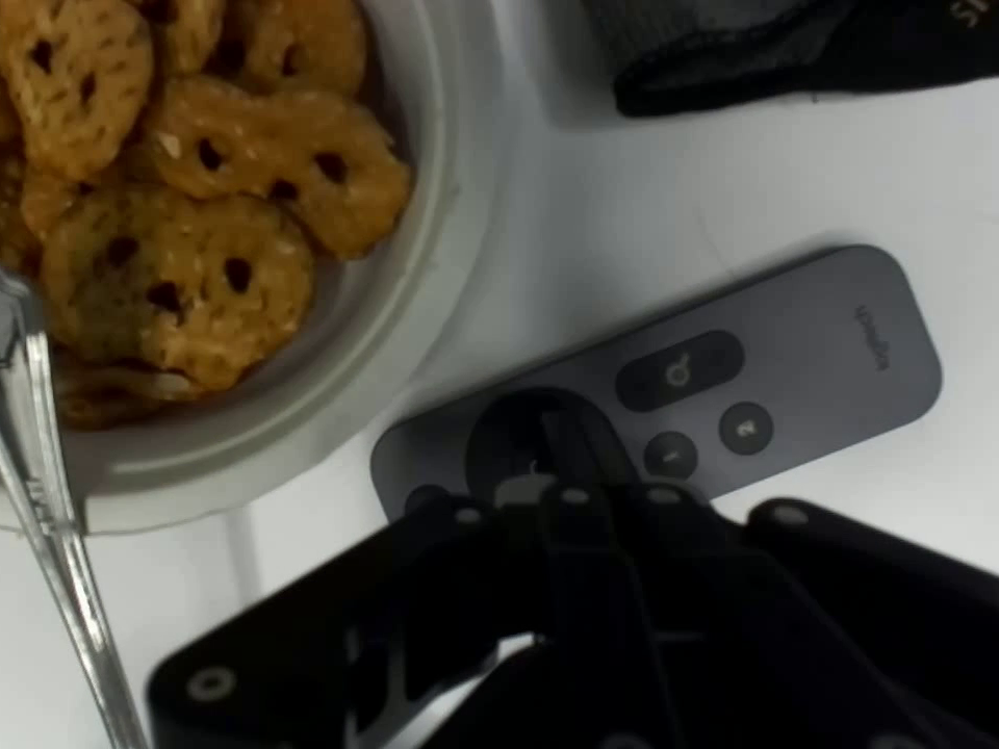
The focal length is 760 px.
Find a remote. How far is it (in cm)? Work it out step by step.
Pixel: (817, 358)
Opposite edges: (389, 519), (921, 314)
Span in pixels = sqrt((921 - 389)**2 + (519 - 314)**2) = 570 px
Physical span ~ 14.1 cm
Depth = focal length * physical span / span in pixels = 760 * 14.1 / 570 = 18.8 cm
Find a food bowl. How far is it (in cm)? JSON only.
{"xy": [426, 311], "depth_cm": 13.8}
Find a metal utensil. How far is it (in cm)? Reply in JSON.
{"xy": [36, 456], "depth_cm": 13.5}
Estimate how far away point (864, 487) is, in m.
0.195
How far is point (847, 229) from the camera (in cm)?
19.2
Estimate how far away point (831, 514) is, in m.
0.121
